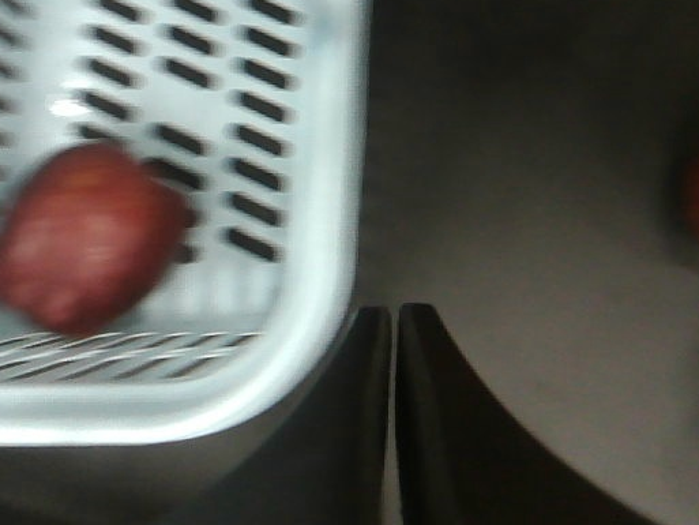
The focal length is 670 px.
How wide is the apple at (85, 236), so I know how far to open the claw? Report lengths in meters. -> 0.067 m
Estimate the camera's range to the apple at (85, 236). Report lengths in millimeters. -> 281 mm
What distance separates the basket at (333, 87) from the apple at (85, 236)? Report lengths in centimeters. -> 13.5 cm
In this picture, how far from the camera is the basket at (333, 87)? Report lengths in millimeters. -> 220 mm
